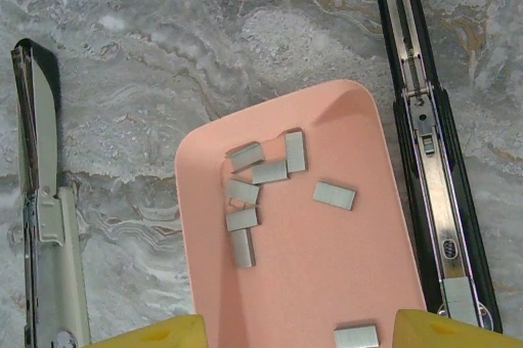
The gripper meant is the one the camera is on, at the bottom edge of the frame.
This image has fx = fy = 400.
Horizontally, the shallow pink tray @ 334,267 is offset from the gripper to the right.
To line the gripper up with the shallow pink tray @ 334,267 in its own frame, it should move 0.9 inches right and 3.3 inches down.
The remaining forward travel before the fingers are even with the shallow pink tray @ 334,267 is 5.3 inches.
